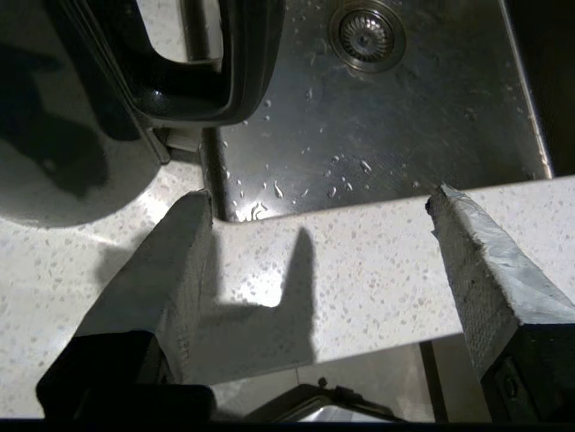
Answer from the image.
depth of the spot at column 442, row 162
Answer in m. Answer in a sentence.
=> The depth of the spot at column 442, row 162 is 0.555 m.
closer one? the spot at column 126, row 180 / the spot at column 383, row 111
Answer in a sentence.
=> Of the spot at column 126, row 180 and the spot at column 383, row 111, nearest the camera position is the spot at column 126, row 180.
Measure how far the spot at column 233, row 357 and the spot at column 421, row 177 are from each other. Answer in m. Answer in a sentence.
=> Between the spot at column 233, row 357 and the spot at column 421, row 177, the distance is 0.402 m.
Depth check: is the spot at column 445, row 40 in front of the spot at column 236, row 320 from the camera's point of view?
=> no
